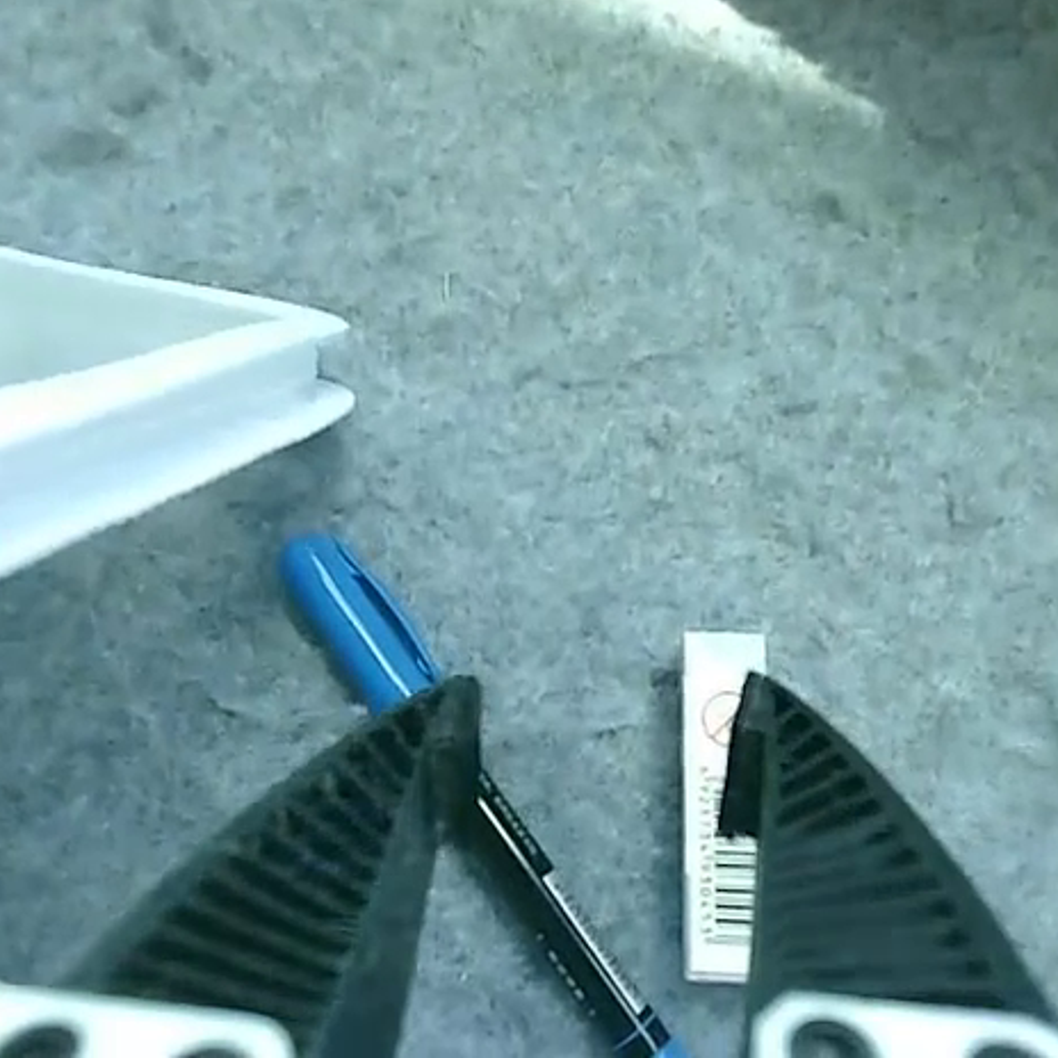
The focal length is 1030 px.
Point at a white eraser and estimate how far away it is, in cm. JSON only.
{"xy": [717, 657], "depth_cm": 18.7}
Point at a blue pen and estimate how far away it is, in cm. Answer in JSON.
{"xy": [372, 641], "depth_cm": 19.5}
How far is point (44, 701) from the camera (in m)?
0.206
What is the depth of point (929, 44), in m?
0.245
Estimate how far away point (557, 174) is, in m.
0.238
